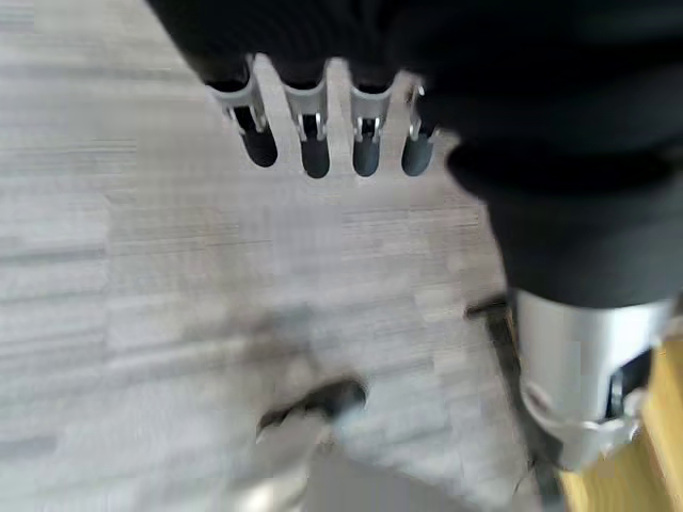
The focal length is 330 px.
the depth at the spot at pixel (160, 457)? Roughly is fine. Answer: 498 millimetres
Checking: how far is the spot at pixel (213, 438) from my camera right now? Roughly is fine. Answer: 520 millimetres
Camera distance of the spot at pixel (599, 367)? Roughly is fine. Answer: 86 millimetres
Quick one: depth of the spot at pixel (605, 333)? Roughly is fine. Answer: 78 millimetres
